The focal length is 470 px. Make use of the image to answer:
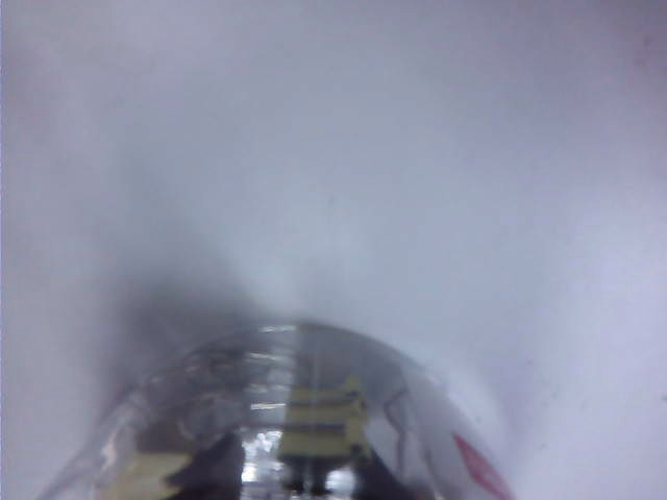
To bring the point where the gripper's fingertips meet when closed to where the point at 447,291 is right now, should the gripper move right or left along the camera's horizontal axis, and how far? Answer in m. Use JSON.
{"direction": "right", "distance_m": 0.032}

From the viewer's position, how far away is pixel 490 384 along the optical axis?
0.359ft

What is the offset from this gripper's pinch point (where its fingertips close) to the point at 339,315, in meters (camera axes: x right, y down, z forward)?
(0.009, -0.024, 0.010)

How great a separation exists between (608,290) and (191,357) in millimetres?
94

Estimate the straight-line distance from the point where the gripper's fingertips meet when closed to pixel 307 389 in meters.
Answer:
0.012

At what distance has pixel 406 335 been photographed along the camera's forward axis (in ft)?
0.348

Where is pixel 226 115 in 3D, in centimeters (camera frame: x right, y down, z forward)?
(-2.3, -2.8, 9.6)

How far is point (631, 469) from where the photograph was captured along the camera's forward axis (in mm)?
115

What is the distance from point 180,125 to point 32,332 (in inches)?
2.20

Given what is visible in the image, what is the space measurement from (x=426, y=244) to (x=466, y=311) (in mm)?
18

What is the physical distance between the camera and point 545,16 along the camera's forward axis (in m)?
0.094

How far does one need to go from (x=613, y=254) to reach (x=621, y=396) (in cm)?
3.4

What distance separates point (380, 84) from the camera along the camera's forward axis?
0.096 m

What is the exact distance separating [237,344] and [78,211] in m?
0.043

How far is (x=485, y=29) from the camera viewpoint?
0.309 feet

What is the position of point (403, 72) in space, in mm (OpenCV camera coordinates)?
(12, -36, 95)

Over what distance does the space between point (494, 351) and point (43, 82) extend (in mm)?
110

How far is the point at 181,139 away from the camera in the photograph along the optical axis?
3.79 inches

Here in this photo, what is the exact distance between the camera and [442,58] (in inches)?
3.74

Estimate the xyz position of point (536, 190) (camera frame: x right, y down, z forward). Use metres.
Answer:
(0.041, -0.013, 0.101)

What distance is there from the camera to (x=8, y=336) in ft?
0.339
